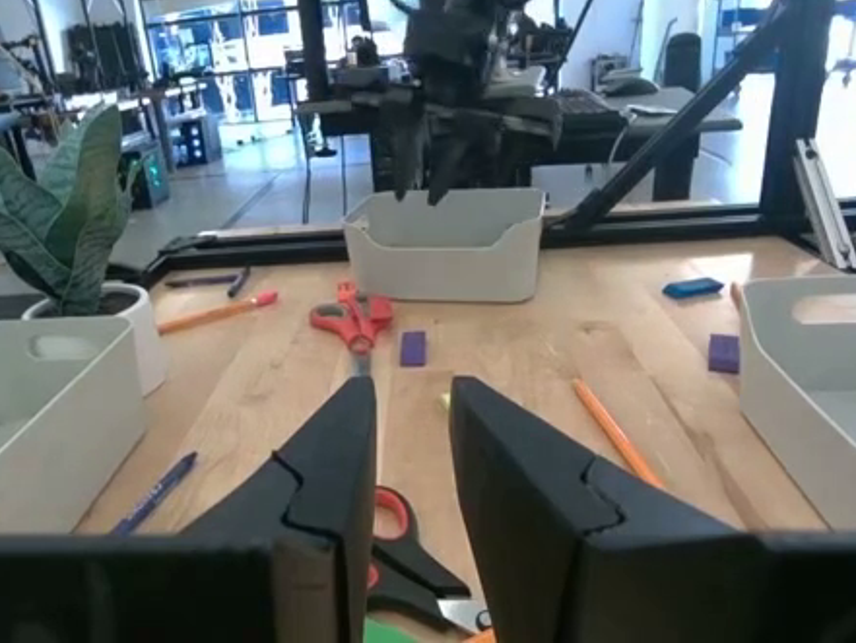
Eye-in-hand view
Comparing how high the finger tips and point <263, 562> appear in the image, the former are higher.
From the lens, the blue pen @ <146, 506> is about 36.6 centimeters away.
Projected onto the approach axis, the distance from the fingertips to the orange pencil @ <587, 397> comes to 28.1 centimeters.
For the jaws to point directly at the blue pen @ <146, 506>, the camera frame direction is down.
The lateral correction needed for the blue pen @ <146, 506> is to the left.
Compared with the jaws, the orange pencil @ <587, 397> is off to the right.
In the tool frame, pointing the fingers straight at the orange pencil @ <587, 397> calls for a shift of 14.5 centimeters to the right and 15.2 centimeters down.
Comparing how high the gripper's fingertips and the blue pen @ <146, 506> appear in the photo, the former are higher.
